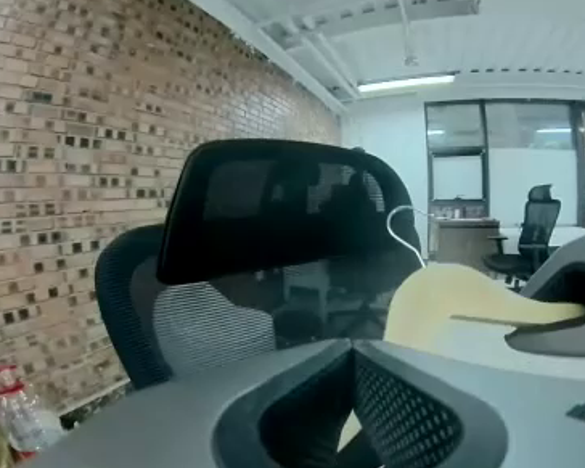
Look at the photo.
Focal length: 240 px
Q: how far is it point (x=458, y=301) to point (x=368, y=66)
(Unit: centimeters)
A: 474.4 centimeters
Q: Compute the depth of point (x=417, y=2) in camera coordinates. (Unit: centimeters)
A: 187.9 centimeters
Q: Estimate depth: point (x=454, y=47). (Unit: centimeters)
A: 261.1 centimeters
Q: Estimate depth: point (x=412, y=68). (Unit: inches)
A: 136.9 inches
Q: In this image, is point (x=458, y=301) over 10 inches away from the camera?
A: no
